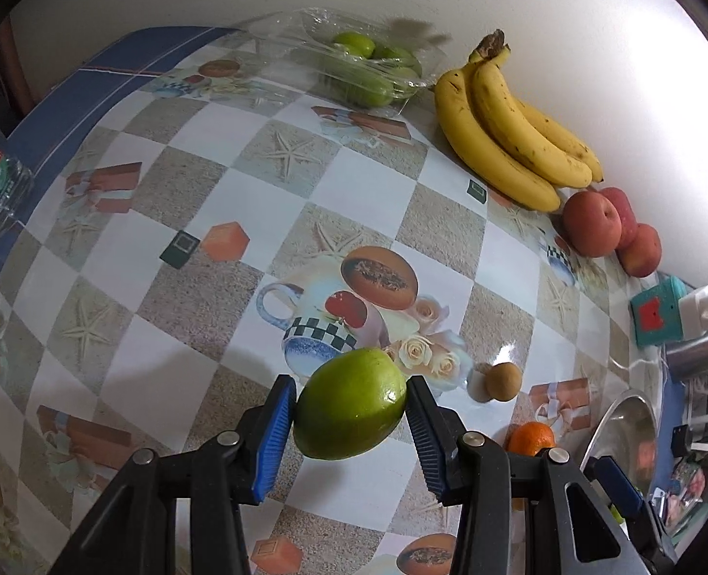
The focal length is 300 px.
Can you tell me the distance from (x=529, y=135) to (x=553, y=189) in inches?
2.66

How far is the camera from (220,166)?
0.642 feet

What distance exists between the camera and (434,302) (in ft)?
0.651

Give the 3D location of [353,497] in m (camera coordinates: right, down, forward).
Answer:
(0.000, 0.124, 0.144)

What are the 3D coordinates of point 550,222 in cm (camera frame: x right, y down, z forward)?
(21.3, -7.3, 26.7)

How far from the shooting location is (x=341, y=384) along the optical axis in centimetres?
10.0

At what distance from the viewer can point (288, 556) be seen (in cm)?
12.0

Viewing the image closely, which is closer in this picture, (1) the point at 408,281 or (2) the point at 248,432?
(2) the point at 248,432

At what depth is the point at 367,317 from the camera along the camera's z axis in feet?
0.607

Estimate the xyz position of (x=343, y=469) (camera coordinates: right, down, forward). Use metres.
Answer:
(-0.005, 0.106, 0.150)

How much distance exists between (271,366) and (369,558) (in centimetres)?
14.2

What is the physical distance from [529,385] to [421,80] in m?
0.274

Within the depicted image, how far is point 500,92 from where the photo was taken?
20.4 centimetres

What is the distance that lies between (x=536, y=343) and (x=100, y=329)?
0.322 meters

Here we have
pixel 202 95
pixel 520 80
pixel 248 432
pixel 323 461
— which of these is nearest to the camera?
pixel 248 432

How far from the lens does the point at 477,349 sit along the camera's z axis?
19.5 centimetres

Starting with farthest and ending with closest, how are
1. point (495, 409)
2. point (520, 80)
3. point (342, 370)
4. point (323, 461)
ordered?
point (520, 80) → point (495, 409) → point (323, 461) → point (342, 370)

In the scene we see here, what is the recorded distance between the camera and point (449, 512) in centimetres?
15.1

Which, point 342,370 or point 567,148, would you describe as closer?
point 342,370

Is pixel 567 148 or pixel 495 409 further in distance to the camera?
pixel 567 148

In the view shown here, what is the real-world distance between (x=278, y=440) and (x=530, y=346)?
0.673 ft

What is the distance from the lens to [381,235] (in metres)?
0.205

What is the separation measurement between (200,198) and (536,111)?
32.6 centimetres
